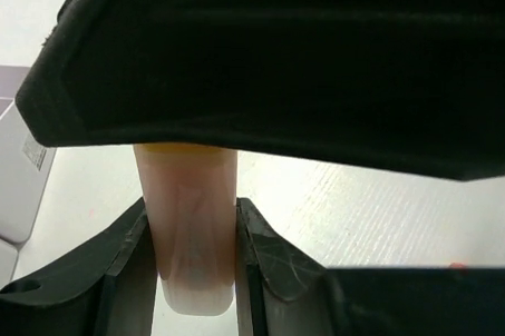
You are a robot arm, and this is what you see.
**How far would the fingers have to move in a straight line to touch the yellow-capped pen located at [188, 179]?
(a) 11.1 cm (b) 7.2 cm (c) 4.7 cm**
(c)

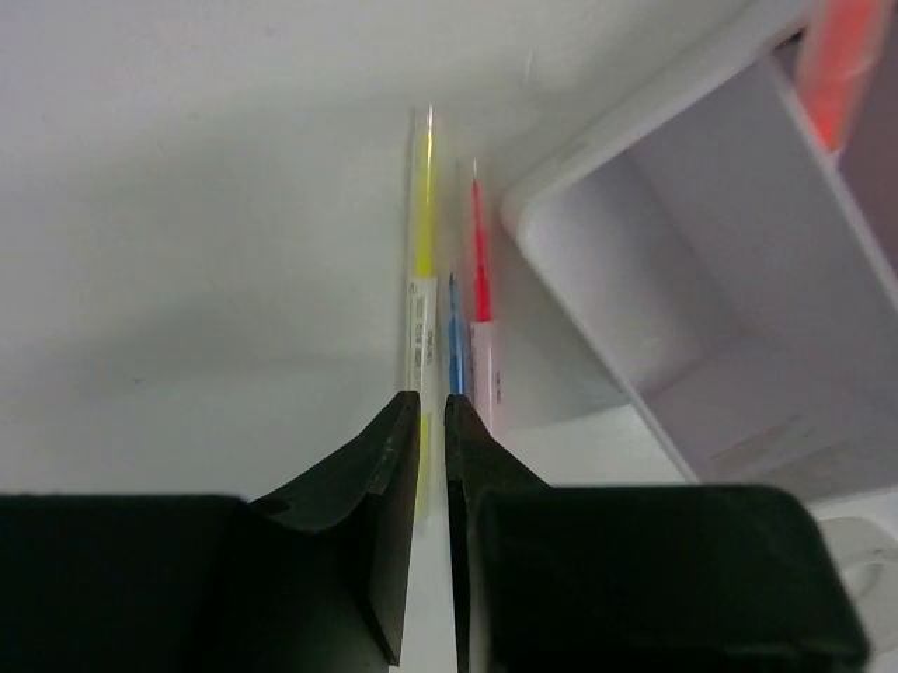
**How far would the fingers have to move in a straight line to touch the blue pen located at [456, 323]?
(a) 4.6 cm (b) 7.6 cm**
(a)

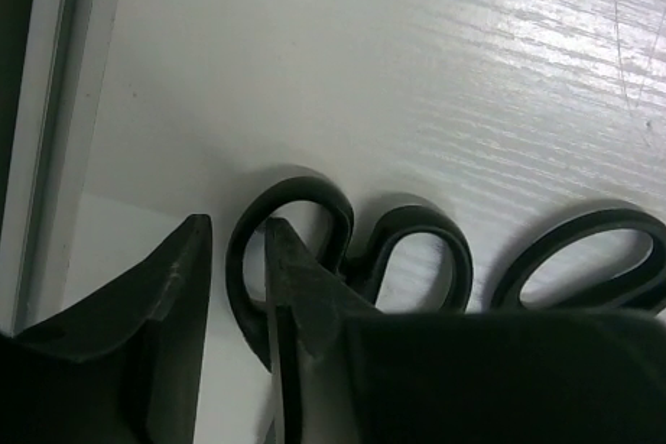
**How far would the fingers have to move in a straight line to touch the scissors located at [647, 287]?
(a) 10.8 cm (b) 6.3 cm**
(a)

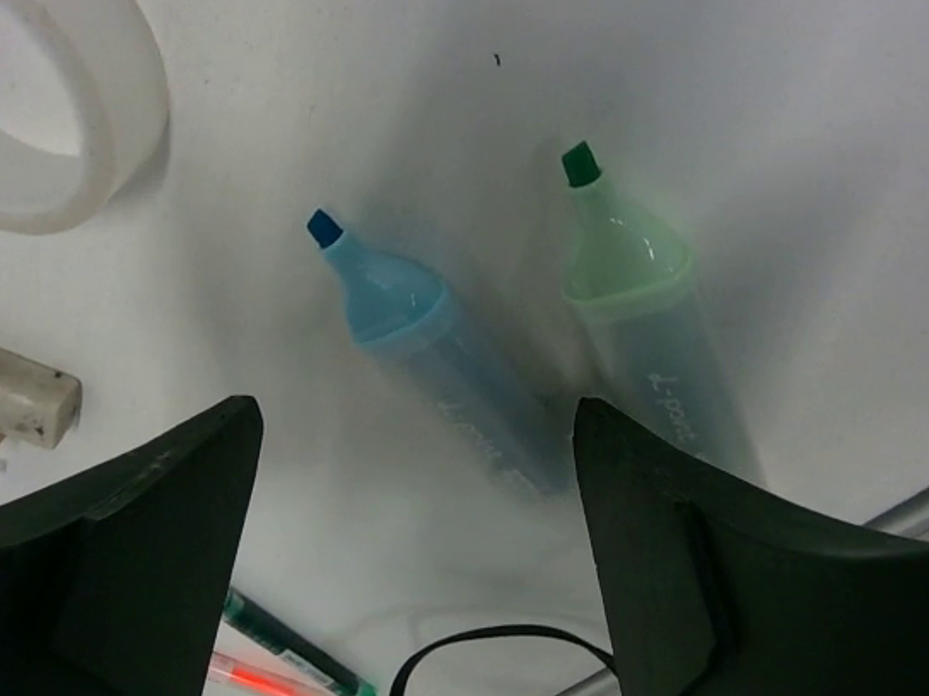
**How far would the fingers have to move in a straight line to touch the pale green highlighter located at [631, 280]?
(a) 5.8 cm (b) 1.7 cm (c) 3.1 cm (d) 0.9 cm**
(a)

